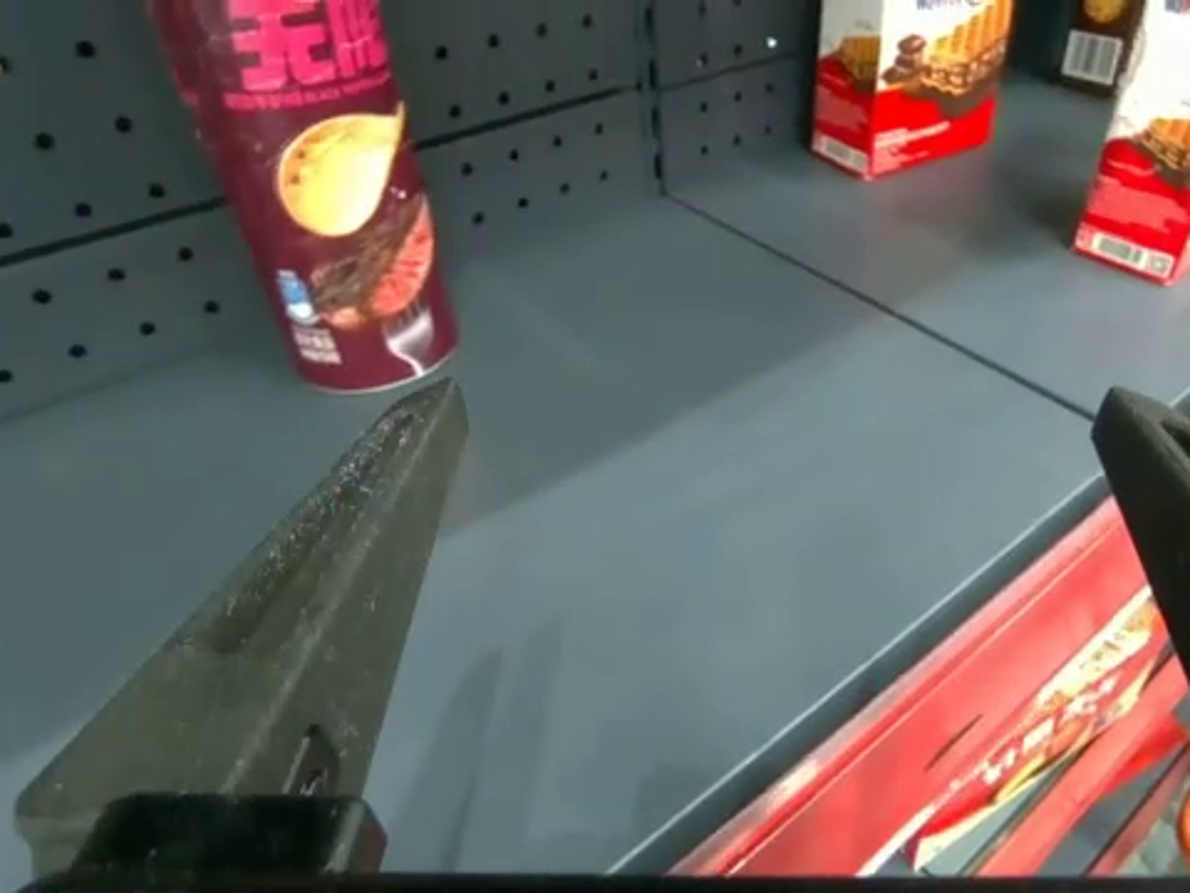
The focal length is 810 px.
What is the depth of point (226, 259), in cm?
31.7
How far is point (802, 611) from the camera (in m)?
0.237
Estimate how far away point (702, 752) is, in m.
0.205
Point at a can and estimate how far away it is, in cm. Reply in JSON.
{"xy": [278, 60], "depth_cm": 24.0}
